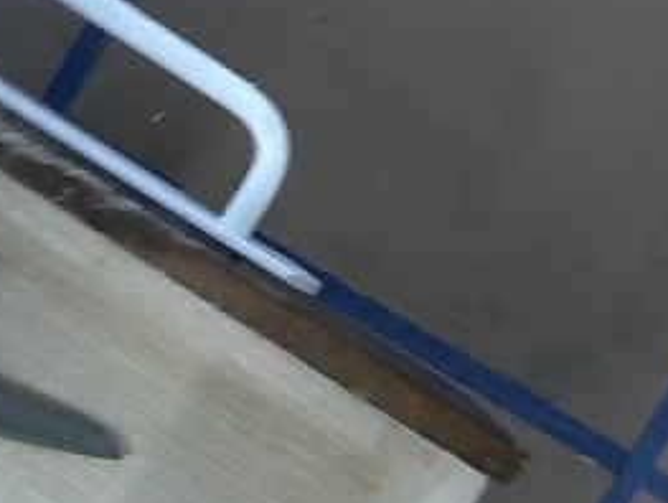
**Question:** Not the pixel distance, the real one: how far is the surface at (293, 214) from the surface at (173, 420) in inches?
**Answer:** 4.9

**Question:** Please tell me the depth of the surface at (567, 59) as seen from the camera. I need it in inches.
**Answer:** 16.1

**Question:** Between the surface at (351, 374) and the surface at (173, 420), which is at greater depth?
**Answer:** surface at (173, 420)

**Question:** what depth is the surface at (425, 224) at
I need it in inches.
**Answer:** 16.5

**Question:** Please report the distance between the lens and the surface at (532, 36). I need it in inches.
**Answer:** 16.1

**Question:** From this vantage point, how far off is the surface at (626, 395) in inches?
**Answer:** 16.8

